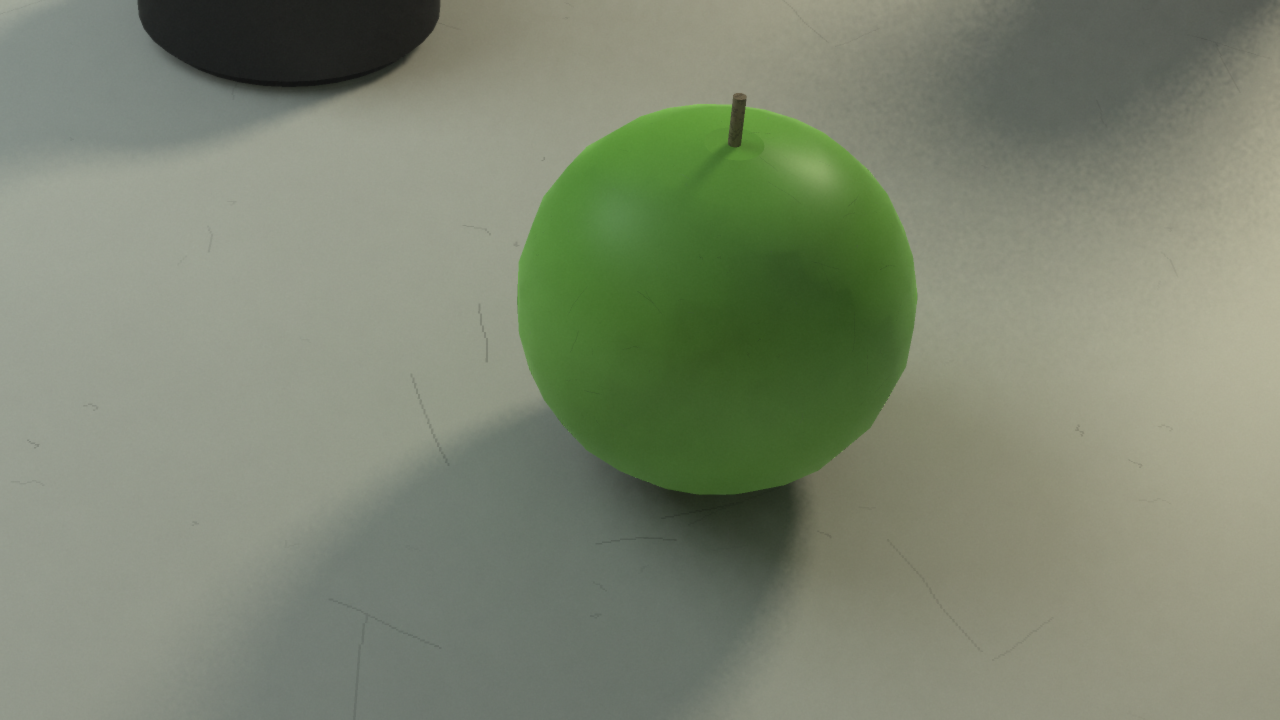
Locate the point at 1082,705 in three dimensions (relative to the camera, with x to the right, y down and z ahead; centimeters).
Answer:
(8.1, 6.3, 36.5)

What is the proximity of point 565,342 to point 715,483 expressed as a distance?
0.04 m

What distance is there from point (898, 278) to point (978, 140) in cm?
15.2

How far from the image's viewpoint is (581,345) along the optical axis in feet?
1.20

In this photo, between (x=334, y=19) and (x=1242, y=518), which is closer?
(x=1242, y=518)

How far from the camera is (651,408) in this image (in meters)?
0.36

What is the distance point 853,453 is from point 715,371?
68 millimetres

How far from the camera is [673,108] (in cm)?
39.0

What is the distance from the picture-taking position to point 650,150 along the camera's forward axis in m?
0.37

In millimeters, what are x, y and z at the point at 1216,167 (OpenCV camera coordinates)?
(148, -49, 513)

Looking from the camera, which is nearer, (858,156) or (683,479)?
(683,479)

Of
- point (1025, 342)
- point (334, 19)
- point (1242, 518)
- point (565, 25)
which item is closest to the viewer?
point (1242, 518)

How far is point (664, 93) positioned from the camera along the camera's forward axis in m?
0.52

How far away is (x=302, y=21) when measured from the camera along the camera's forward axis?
1.628 ft

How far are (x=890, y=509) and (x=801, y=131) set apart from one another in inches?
3.13

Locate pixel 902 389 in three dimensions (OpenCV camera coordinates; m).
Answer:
(0.057, 0.006, 0.433)

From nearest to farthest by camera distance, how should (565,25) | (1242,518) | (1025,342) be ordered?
(1242,518)
(1025,342)
(565,25)

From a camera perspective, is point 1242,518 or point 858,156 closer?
point 1242,518

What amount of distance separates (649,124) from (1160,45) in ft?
0.77

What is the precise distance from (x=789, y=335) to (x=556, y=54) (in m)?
0.20

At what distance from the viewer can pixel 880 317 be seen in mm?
368

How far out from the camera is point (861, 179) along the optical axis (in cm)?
37.7

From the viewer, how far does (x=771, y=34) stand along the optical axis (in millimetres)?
551
